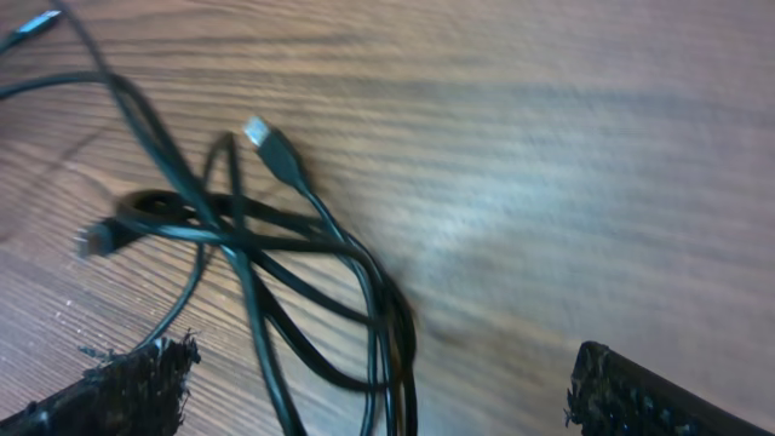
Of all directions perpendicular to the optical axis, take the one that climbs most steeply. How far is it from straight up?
75 degrees.
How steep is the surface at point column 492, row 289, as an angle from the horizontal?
0 degrees.
